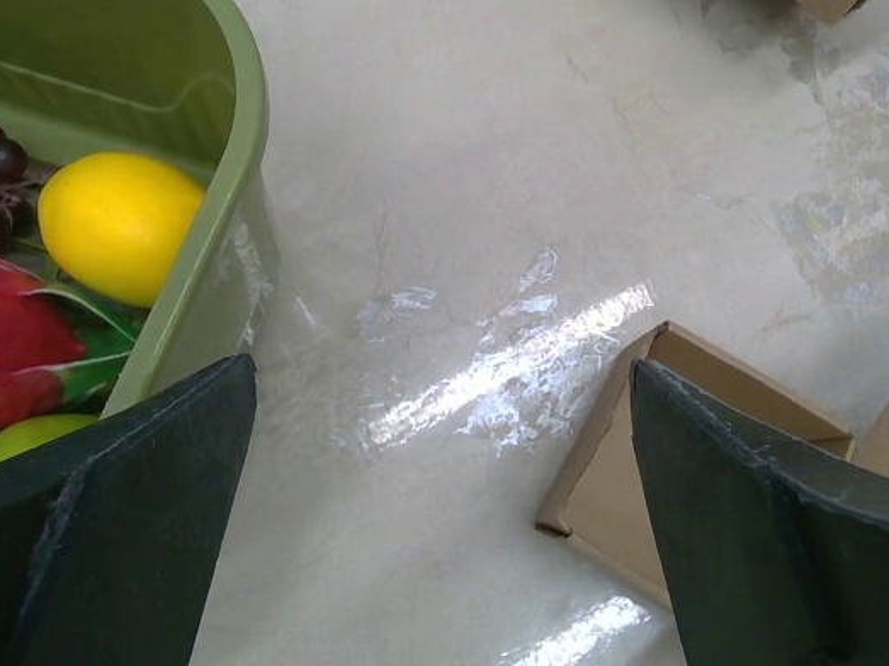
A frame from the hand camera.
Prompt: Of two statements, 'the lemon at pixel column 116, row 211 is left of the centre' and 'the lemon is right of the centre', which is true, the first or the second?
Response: the first

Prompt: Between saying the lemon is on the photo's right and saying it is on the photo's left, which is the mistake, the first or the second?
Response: the first

